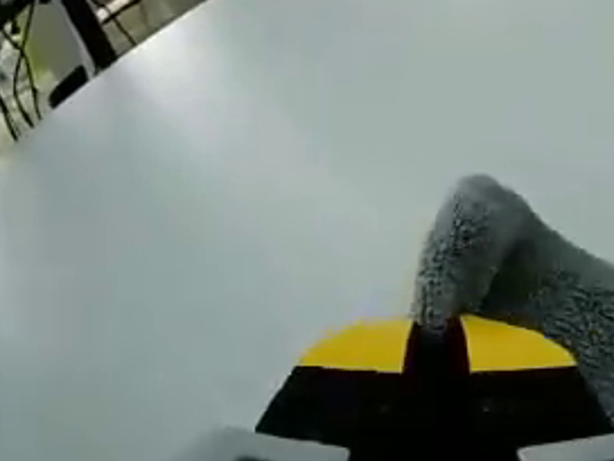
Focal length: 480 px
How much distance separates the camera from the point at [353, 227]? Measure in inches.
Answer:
8.0in
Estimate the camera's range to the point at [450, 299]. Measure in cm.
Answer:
12.5cm
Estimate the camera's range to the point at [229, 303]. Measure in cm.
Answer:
20.3cm
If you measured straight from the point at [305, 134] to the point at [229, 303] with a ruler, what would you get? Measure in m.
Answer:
0.103m
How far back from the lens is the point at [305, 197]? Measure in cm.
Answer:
22.3cm
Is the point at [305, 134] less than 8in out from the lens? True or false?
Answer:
false
